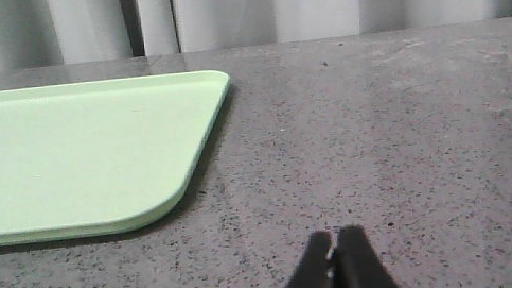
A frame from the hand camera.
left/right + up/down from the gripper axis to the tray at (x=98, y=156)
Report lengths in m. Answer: left by 0.180 m / down by 0.087 m
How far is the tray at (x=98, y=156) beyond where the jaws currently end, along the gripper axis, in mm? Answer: about 258 mm
